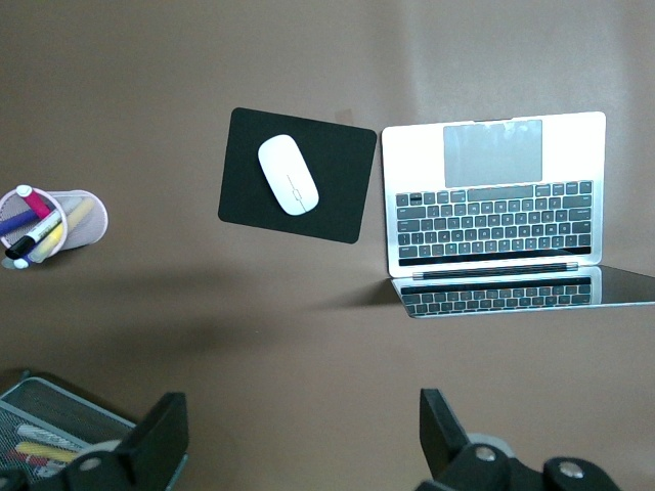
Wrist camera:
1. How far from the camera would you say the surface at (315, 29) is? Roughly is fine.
533mm.
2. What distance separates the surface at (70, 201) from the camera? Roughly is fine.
525mm.
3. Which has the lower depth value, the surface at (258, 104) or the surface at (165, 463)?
The surface at (165, 463).
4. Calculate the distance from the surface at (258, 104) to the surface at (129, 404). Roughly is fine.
500mm.
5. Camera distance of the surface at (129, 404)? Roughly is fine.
620mm.
